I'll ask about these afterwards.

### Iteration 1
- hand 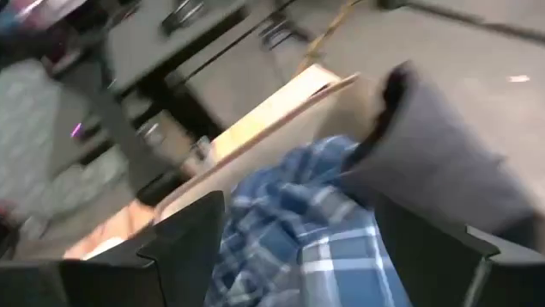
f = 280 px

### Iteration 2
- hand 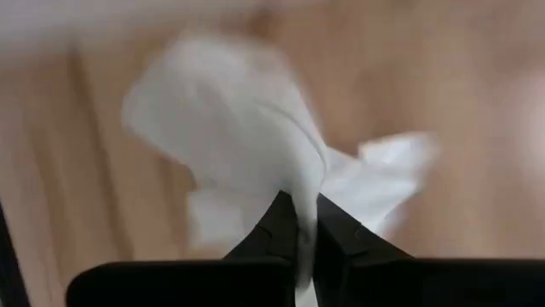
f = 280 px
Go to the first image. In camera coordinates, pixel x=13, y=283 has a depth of 3.5 centimetres.
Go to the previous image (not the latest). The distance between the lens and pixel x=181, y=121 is 79.6 centimetres.
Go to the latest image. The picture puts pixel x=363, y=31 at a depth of 23.0 centimetres.
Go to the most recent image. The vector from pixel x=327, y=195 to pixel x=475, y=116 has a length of 14.7 centimetres.
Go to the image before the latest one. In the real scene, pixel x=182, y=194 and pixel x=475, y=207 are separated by 30.6 centimetres, point to point.
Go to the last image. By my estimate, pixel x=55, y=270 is 23.3 centimetres from the camera.
